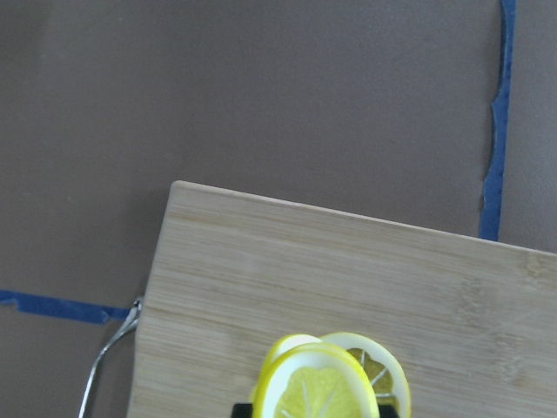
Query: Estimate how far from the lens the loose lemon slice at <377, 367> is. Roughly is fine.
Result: 17 cm
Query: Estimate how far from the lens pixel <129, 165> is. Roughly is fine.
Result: 23 cm
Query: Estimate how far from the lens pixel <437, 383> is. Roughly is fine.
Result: 19 cm
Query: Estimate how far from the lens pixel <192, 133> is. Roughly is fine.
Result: 23 cm
